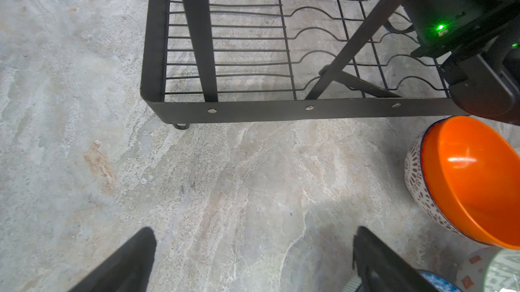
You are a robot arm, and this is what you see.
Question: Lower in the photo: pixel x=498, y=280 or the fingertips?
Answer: pixel x=498, y=280

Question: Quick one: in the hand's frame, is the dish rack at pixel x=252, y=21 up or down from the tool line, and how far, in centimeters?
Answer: up by 7.5 cm

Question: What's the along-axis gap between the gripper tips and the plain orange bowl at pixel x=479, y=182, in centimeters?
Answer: 10.7 cm

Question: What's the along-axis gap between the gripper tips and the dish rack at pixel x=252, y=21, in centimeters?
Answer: 26.2 cm

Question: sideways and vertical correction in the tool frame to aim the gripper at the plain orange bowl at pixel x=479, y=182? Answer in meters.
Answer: right by 0.249 m / down by 0.069 m

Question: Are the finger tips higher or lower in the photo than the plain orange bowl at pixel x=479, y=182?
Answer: lower

